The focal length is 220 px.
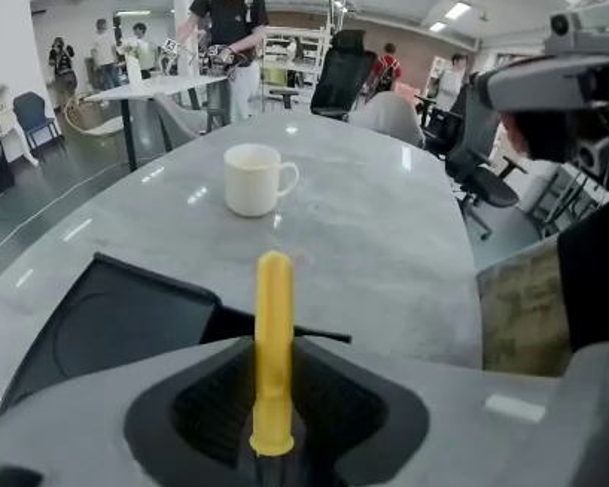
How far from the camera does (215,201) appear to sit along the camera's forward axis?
0.361m

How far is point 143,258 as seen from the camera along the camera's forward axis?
0.847 ft

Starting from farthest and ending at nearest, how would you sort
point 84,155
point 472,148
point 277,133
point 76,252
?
point 84,155 → point 472,148 → point 277,133 → point 76,252

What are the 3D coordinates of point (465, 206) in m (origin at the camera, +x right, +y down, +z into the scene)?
(1.364, -0.292, 1.715)

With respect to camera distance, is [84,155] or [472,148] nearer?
[472,148]

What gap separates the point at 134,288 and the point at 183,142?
787mm

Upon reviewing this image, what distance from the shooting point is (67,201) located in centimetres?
119.2

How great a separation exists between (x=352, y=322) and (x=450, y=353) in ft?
0.451

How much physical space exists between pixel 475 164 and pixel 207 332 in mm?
1774

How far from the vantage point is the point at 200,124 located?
1.008 meters

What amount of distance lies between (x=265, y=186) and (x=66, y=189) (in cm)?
222.5

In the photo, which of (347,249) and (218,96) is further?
(218,96)

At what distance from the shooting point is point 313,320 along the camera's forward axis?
0.255 meters

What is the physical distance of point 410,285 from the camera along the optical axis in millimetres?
315

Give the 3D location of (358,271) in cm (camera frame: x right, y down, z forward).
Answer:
(7.5, 4.0, 31.6)

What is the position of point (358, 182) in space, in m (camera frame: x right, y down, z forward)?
(0.120, -0.133, 0.484)

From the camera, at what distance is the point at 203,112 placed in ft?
3.298

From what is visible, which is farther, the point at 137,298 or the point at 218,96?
the point at 218,96

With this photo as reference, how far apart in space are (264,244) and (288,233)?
0.146 ft

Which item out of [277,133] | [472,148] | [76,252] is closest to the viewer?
[76,252]

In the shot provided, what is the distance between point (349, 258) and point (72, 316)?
331 mm

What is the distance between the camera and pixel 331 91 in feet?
4.997

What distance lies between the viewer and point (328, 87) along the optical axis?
4.996ft
